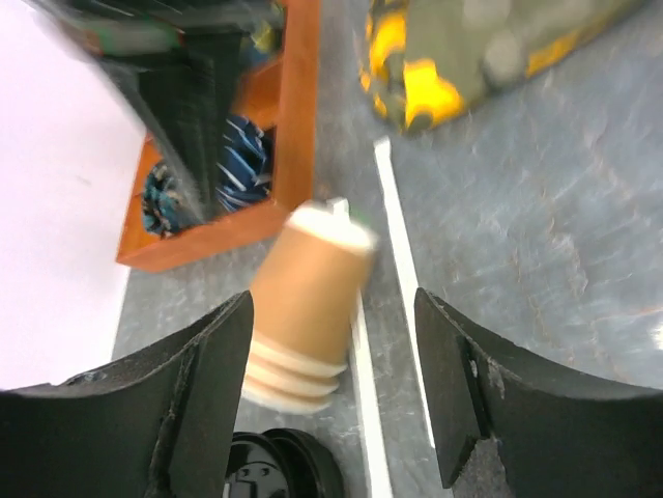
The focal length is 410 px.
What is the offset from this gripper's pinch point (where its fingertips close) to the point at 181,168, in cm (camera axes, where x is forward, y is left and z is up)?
(2.8, 6.7, 5.4)

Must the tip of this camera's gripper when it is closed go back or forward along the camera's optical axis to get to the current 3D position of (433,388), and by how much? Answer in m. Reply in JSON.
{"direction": "back", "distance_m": 0.028}

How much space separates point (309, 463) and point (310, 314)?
95 mm

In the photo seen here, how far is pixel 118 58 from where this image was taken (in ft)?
0.46

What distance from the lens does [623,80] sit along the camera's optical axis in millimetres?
252

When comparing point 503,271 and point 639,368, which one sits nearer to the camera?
point 639,368

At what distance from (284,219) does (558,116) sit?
0.23 meters

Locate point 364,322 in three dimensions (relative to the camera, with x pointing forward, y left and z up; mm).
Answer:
(306, -20, -54)

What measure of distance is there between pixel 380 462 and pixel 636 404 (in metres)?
0.25

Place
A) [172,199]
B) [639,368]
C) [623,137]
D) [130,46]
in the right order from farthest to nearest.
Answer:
[172,199]
[623,137]
[639,368]
[130,46]

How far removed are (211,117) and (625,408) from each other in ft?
0.56

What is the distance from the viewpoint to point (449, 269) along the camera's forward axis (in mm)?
280

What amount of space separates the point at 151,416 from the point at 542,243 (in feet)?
0.79

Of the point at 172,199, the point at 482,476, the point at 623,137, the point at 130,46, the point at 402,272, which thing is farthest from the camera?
the point at 172,199

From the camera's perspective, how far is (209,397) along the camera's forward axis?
10.1 centimetres

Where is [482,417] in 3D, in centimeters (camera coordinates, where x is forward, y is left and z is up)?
(8.3, -3.0, -3.4)

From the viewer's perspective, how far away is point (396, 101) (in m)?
0.33

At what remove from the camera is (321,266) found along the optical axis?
259 mm

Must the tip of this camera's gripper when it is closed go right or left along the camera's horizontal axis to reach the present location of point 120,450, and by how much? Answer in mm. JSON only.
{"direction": "left", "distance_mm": 31}

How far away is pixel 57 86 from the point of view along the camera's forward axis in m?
0.54

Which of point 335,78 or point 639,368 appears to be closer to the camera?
point 639,368

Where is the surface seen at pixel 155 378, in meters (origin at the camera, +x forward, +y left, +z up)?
(0.075, 0.034, -0.024)

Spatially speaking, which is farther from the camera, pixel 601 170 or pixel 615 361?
pixel 601 170

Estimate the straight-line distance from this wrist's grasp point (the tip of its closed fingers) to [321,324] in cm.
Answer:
11.3

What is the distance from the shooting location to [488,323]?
25.3cm

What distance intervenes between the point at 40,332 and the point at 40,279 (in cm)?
6.2

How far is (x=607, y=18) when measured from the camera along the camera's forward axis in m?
0.25
